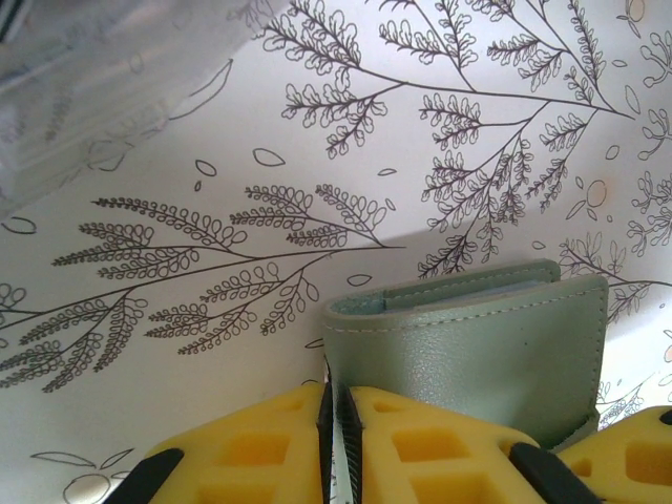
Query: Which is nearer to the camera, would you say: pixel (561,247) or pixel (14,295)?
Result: That would be pixel (14,295).
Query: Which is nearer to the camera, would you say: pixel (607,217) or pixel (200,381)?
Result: That would be pixel (200,381).
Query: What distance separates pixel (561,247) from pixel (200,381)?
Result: It comes to 11.3 centimeters.
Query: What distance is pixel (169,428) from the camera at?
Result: I'd estimate 9.2 centimeters.
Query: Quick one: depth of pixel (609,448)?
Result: Depth: 9.2 centimeters.
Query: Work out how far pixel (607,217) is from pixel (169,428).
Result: The distance is about 14.4 centimeters.
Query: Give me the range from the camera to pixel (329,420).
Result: That's 8.2 centimeters.
